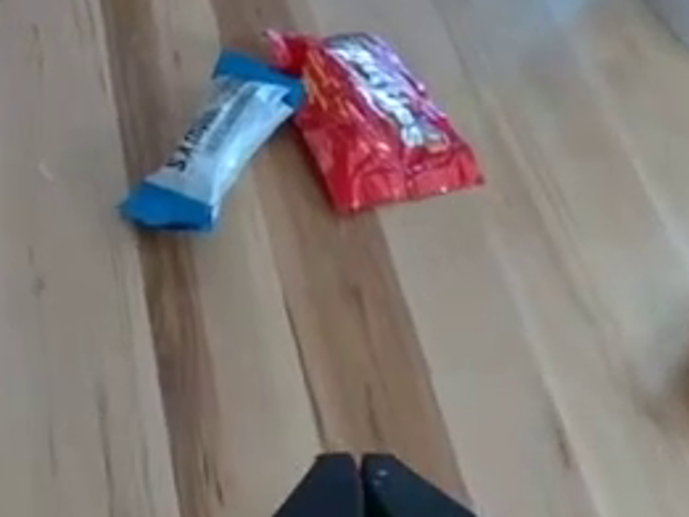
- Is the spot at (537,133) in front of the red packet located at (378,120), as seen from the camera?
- No.
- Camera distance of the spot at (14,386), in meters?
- 0.221 meters.
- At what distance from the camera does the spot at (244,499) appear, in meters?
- 0.226 meters.
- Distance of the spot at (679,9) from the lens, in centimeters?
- 46.1 centimeters.
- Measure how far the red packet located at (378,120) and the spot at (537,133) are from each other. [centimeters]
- 8.4 centimeters.
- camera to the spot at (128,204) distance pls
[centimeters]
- 26.5 centimeters.
